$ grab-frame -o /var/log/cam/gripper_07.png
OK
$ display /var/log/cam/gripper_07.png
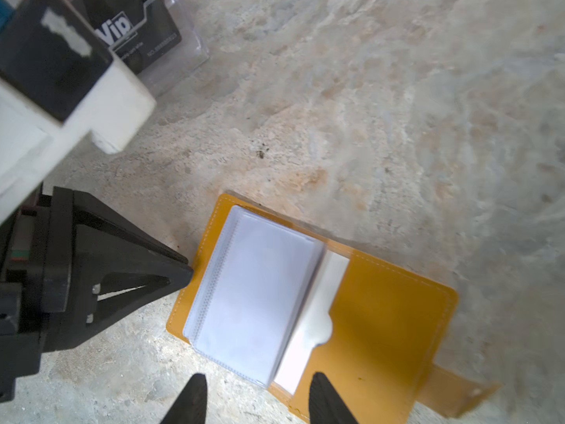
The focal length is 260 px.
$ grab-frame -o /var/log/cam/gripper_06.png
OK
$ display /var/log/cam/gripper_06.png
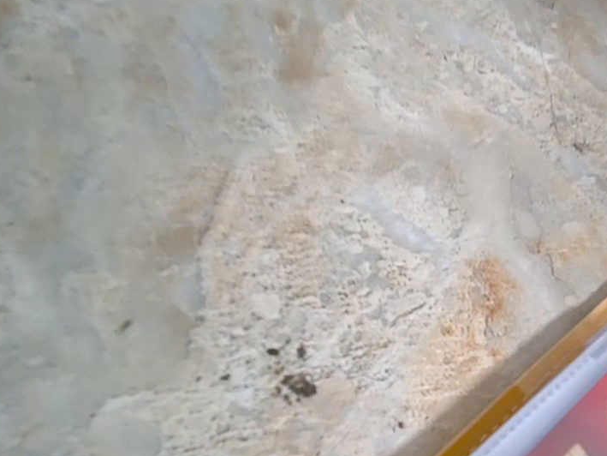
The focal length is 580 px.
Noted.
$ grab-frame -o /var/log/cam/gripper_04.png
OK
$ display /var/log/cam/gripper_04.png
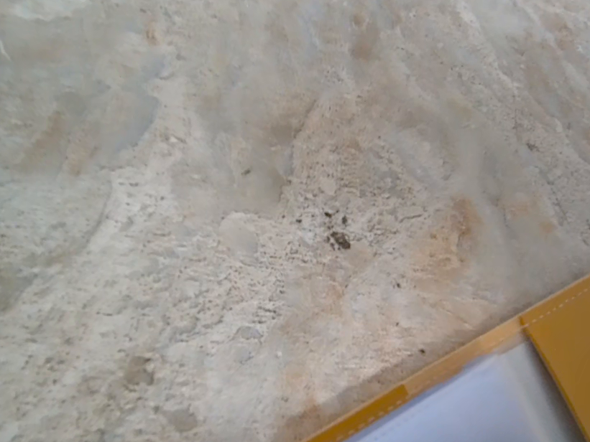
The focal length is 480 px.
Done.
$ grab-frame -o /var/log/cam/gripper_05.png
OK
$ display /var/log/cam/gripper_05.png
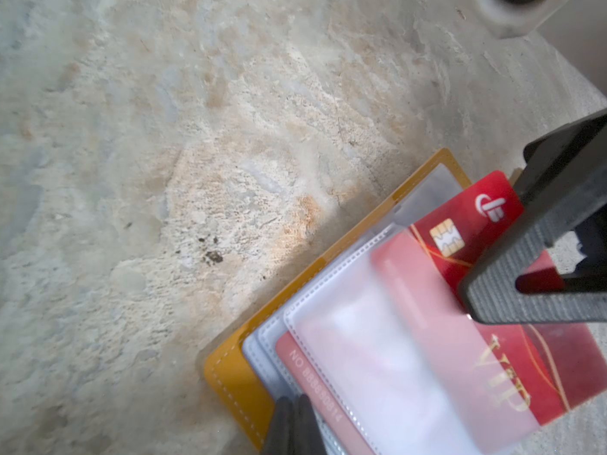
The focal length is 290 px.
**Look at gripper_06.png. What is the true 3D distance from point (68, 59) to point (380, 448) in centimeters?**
8.6

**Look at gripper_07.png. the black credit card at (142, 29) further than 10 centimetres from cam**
Yes.

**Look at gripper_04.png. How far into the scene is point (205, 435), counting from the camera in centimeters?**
9.8

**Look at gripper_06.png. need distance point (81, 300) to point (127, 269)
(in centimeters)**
0.8

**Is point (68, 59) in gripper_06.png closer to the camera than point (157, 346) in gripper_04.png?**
No.

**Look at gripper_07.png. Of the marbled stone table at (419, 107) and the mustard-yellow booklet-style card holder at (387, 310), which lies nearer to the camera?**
mustard-yellow booklet-style card holder

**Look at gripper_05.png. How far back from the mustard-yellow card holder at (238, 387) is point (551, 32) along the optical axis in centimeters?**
2.9

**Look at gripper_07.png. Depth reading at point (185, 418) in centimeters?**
6.2

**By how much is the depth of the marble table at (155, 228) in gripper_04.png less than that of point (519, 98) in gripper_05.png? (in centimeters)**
12.8

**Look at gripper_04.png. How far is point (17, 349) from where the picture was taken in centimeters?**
9.3

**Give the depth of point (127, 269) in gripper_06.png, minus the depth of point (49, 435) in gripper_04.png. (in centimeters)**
2.3

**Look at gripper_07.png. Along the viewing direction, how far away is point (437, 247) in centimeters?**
17.9

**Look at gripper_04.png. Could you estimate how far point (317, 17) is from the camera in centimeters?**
16.1

